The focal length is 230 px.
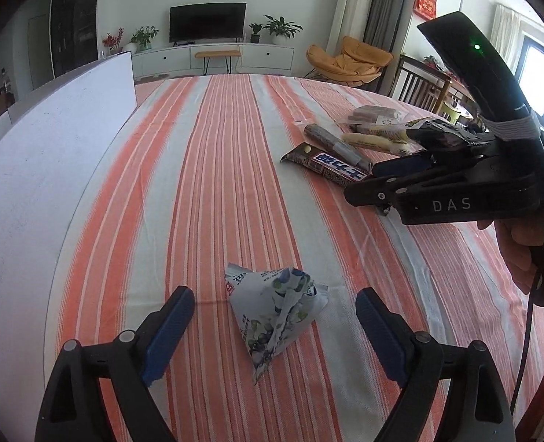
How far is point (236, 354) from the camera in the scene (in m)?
0.098

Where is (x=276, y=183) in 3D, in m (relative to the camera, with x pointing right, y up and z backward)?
(0.004, 0.031, -0.185)

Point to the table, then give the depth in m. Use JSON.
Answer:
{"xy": [216, 160], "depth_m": 0.199}

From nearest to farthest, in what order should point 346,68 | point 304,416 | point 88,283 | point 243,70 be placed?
1. point 304,416
2. point 88,283
3. point 346,68
4. point 243,70

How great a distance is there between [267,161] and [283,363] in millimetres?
166

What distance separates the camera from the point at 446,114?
52.68 inches

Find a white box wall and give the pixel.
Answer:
[51,131]

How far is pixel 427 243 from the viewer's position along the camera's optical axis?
0.162 metres

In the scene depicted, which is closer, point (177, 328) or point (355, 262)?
point (177, 328)

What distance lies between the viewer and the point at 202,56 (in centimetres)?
179.2

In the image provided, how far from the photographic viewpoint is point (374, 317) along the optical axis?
84mm

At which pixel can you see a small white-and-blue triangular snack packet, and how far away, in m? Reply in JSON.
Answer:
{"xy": [276, 312], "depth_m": 0.085}

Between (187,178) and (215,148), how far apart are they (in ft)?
0.170

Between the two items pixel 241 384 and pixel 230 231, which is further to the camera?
pixel 230 231

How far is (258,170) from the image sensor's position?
7.60 inches

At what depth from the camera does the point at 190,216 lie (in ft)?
0.502

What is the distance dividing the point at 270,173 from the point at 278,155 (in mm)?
31

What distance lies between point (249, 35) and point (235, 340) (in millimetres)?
2879

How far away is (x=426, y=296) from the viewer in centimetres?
12.8

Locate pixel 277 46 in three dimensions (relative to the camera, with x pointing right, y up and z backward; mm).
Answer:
(55, 1964, -1979)
